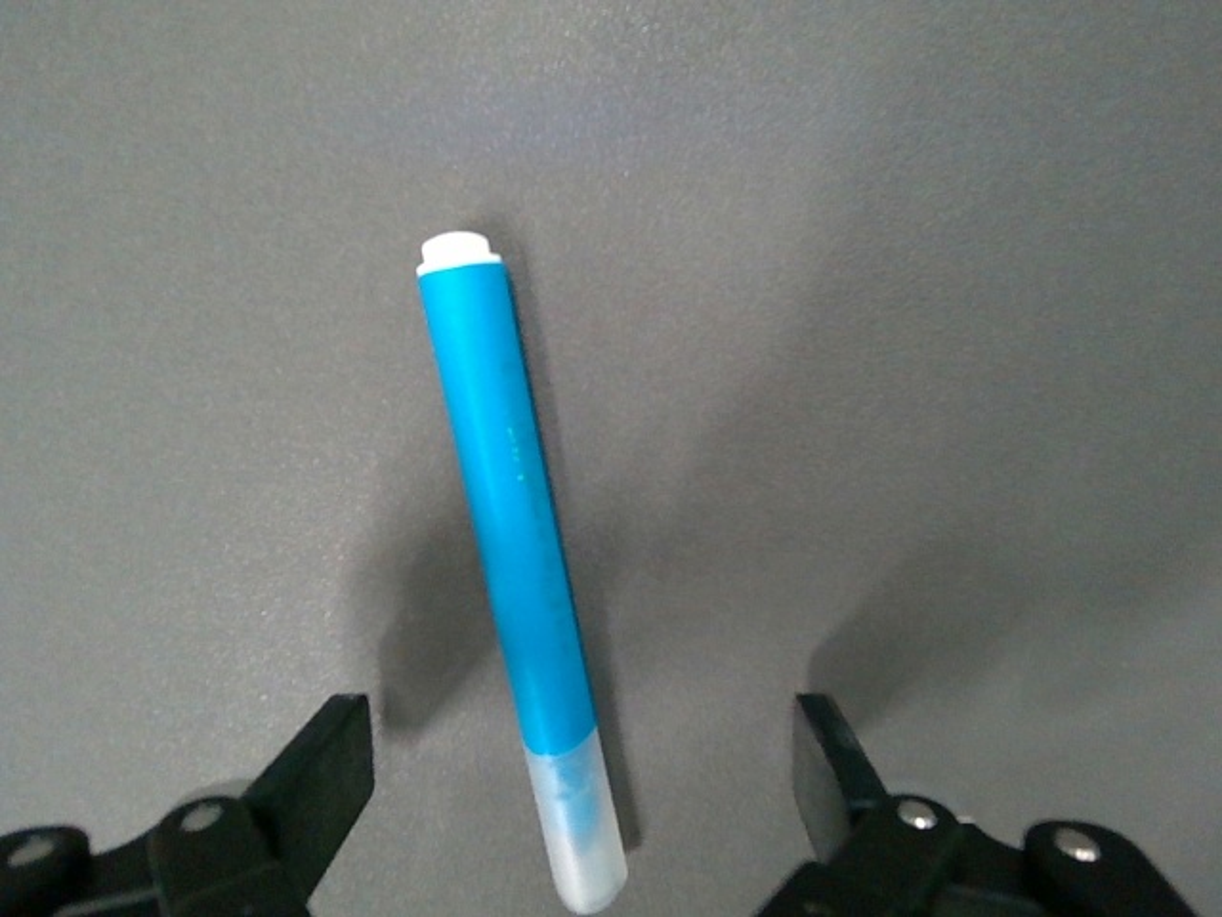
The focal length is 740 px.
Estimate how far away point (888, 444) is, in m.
0.143
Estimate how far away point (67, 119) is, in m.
0.136
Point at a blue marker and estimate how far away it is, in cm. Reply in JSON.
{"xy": [464, 281], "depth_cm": 12.6}
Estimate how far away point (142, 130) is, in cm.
13.6
